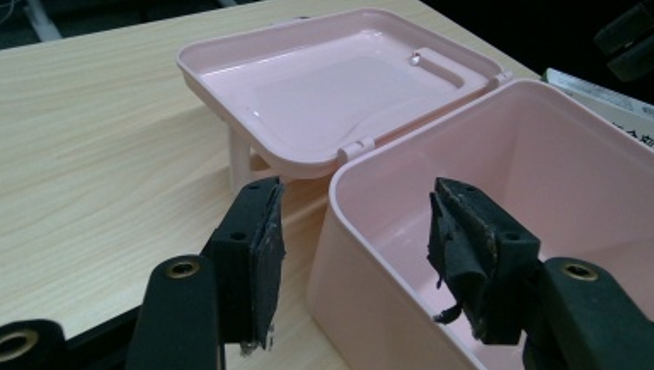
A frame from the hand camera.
**Question:** Along the viewing direction, how far away is the spot at (x=120, y=260)? Tell me briefly.
**Answer:** About 264 millimeters.

**Question:** Find the distance between the spot at (x=7, y=282) and the camera. Tell me briefly.
**Answer:** About 241 millimeters.

**Question:** camera to the spot at (x=370, y=328) distance pls
Answer in a sentence.
**Answer:** That's 189 millimeters.

**Question:** Measure how much further back the spot at (x=19, y=21) is relative to the spot at (x=470, y=109). Tell me briefly.
**Answer:** Around 1173 millimeters deeper.

**Question:** Give me the depth of the spot at (x=470, y=86). Answer in a sentence.
**Answer:** I'd estimate 292 millimeters.

